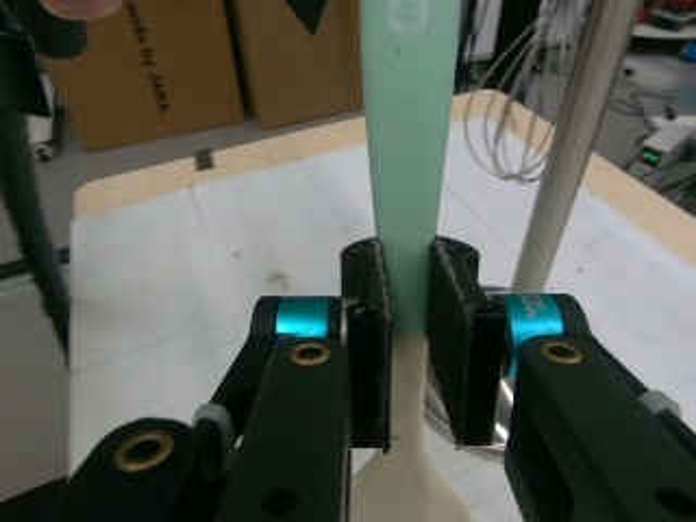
* **the spot at x=201, y=316 camera depth:** 38.4 cm.
* **the spot at x=401, y=185 observed depth:** 8.0 cm.
* **lens-to-spot at x=290, y=246 distance:** 44.1 cm.
